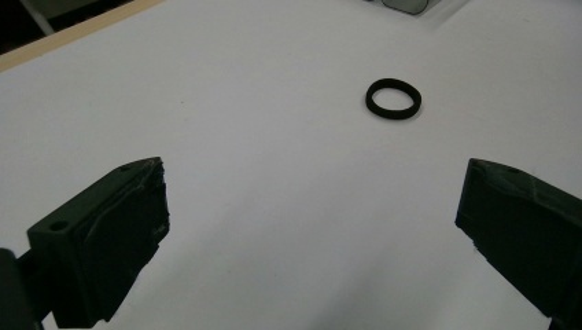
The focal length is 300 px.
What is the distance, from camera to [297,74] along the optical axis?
0.929 feet

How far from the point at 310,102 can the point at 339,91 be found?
29 mm

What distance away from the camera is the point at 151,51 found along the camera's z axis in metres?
0.328

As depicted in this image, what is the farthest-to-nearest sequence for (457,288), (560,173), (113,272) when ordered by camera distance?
1. (560,173)
2. (457,288)
3. (113,272)

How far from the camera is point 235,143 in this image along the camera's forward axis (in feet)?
0.768

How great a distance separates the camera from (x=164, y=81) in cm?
29.1

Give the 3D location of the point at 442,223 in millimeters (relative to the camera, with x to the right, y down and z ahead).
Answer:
(92, 36, 182)

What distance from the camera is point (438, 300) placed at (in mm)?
155

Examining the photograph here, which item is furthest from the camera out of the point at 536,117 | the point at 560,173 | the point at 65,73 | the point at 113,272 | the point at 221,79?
the point at 65,73

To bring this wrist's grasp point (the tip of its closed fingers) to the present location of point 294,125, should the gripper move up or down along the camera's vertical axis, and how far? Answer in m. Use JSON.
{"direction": "up", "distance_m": 0.039}

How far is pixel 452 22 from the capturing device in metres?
0.325

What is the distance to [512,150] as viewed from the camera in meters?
0.213

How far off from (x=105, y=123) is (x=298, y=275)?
0.214 meters

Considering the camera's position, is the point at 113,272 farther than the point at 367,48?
No

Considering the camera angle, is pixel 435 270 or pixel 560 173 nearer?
pixel 435 270

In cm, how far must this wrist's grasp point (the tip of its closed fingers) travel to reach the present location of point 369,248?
8.3

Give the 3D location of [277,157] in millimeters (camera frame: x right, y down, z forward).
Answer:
(-10, -6, 223)

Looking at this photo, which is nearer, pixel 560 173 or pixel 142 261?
pixel 142 261

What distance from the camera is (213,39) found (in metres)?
0.334

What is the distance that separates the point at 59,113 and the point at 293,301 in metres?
0.269

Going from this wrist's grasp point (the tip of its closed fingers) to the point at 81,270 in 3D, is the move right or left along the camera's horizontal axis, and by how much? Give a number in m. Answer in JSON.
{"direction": "left", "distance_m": 0.050}

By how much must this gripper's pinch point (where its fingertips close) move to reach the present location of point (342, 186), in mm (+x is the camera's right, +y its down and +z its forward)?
(25, 7, 89)

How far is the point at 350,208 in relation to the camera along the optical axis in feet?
0.631

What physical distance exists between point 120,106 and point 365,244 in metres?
0.244

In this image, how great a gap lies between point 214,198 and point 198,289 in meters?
0.060

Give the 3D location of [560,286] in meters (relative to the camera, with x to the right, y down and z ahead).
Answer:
(0.058, 0.026, 0.064)

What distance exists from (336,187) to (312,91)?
0.104m
